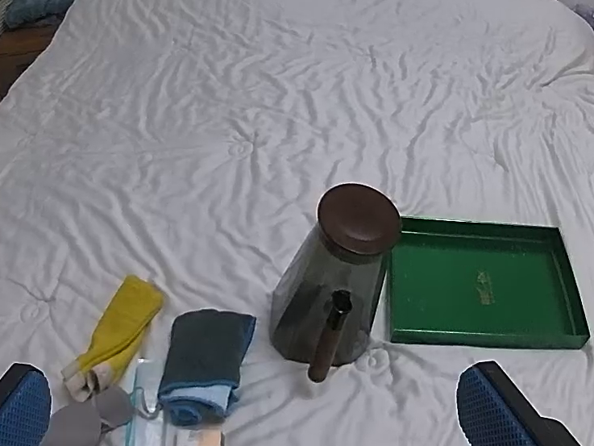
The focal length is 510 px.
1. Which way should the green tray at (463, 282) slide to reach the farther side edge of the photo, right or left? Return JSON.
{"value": "left"}
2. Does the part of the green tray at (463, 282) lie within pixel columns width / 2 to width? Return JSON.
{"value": "yes"}
